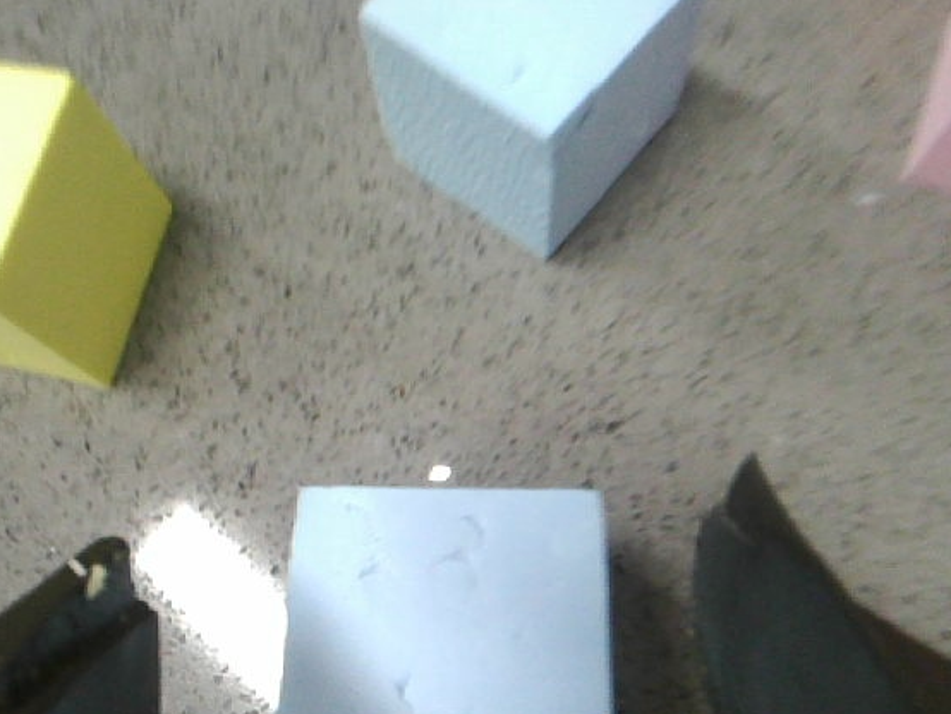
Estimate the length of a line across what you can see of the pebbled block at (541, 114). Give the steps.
Actual size ≈ 8.2 cm
Endpoints: (380, 114), (672, 114)
Size in pixels = 672 − 380 = 292 px
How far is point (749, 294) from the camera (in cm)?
22.8
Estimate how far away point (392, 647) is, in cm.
15.0
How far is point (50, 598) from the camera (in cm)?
9.6
